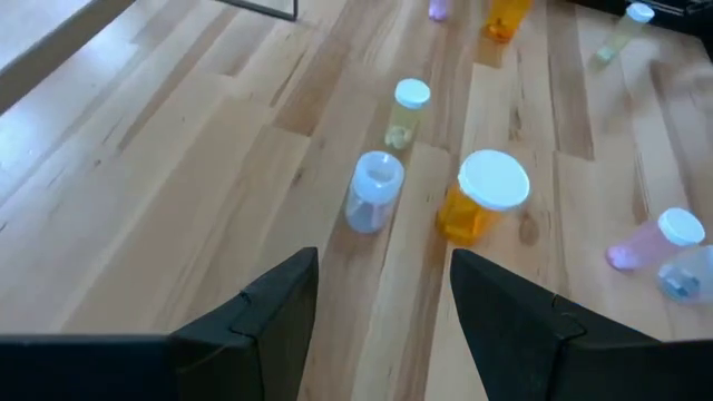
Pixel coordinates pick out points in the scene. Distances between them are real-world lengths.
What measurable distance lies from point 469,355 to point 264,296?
0.209 metres

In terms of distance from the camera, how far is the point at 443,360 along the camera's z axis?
0.775ft

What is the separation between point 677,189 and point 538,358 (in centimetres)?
39.6

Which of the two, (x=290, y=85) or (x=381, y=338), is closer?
(x=381, y=338)

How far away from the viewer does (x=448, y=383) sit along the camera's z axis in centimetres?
22.9

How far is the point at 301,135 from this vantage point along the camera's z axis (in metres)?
0.318

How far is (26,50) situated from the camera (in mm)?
131

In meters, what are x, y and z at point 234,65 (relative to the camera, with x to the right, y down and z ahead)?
(-0.122, -0.136, 0.352)

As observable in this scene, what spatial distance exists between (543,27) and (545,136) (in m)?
0.202

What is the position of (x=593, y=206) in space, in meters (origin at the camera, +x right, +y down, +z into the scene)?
(0.210, 0.003, 0.321)

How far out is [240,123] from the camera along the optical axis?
12.44 inches

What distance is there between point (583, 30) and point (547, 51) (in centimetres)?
8.8

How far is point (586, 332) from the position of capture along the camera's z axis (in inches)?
2.38

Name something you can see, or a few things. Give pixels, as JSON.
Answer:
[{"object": "clear-ish bottle", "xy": [371, 192]}]

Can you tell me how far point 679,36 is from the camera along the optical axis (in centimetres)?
50.3

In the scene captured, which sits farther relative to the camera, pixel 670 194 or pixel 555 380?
pixel 670 194

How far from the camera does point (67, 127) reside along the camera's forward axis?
11.36 inches

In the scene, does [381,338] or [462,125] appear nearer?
[381,338]
